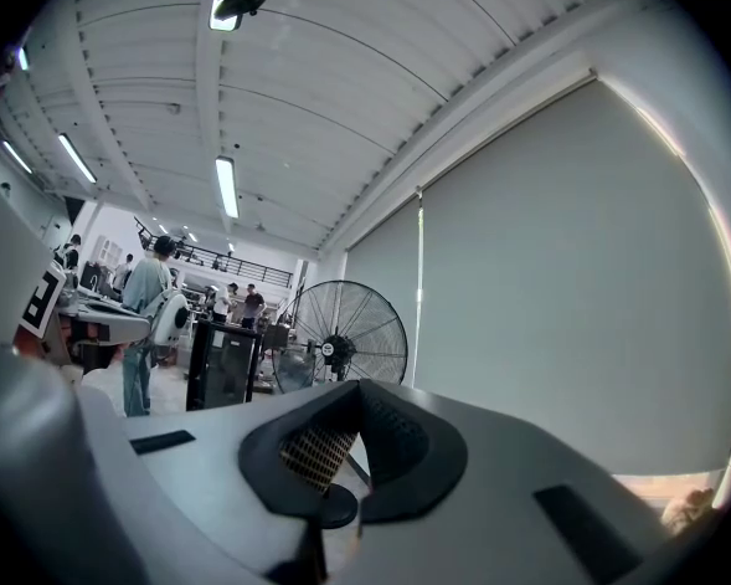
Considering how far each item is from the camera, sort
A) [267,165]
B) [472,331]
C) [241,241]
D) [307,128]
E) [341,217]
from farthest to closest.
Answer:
[241,241]
[341,217]
[267,165]
[307,128]
[472,331]

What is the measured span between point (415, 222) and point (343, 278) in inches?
64.42

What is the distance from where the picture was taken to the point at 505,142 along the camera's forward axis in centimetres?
88.3

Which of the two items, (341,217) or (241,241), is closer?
(341,217)

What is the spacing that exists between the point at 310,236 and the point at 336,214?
3.216ft

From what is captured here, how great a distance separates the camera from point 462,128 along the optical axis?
1.012m

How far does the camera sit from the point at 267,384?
8.976ft

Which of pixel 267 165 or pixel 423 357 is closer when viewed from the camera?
pixel 423 357

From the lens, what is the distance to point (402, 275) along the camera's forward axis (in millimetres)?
1650

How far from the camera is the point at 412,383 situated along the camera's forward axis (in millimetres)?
1248

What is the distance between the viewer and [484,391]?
80.5 cm

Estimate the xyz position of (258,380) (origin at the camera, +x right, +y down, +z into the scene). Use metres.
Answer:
(-1.785, 1.502, 2.739)

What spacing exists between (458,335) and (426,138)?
154.5cm

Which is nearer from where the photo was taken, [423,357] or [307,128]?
[423,357]

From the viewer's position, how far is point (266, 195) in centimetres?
234.9

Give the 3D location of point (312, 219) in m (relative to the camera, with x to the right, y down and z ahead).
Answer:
(-0.879, -1.208, 2.887)

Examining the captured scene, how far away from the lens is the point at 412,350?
1329mm

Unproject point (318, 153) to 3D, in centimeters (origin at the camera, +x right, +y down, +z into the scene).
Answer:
(-49.5, -147.5, 166.6)

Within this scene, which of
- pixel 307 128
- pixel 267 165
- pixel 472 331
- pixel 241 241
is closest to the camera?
pixel 472 331

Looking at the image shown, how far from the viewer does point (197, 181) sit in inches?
77.85

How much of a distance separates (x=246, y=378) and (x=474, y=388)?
4.749 ft

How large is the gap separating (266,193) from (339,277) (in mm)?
1697

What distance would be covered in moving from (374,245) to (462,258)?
1334 millimetres
